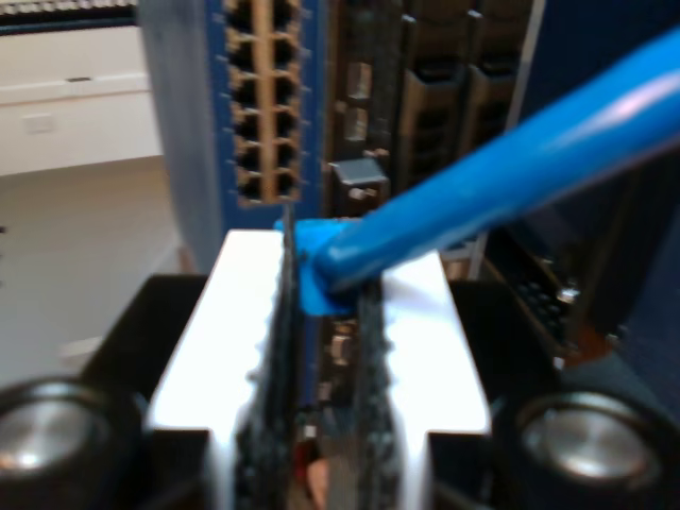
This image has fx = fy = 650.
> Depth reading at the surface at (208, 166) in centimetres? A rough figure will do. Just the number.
29
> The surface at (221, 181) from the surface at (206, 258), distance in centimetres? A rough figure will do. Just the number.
8
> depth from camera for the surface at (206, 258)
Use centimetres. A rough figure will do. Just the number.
36
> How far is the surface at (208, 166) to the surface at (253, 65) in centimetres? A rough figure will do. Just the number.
6
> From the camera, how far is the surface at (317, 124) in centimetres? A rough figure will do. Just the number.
27
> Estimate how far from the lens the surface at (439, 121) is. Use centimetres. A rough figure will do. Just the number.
27
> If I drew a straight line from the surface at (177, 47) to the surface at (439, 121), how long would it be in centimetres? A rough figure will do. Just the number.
13
